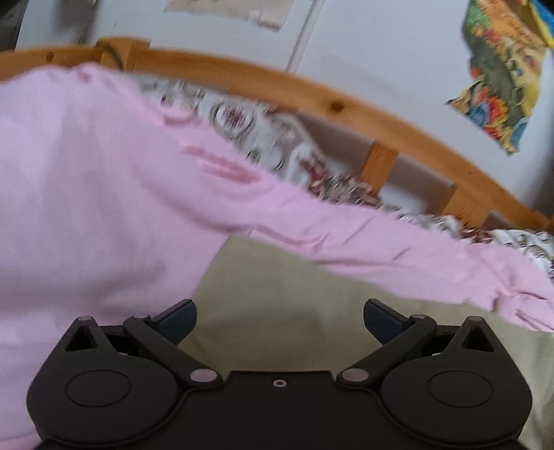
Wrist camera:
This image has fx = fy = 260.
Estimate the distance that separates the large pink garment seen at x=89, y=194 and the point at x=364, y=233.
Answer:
~30.1 cm.
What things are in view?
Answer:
Gripper, pink cloth, olive-beige cloth, wooden rail, patterned fabric, wall, colourful hanging
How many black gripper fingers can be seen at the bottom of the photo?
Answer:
There are two black gripper fingers.
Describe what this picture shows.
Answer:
A black two-fingered gripper is in front of an olive-beige cloth and a rumpled pink cloth, with a wooden rail, patterned fabric and a pale wall behind them.
